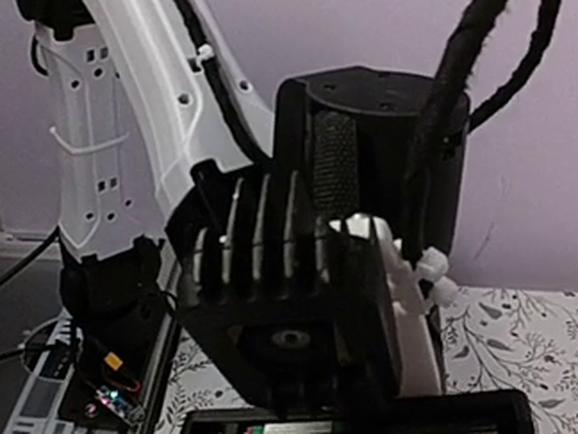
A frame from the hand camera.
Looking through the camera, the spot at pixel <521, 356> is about 609 mm away.
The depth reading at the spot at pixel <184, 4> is 312 mm.
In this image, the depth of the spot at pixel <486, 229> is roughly 754 mm.
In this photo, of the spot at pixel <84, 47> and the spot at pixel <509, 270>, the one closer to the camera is the spot at pixel <84, 47>.
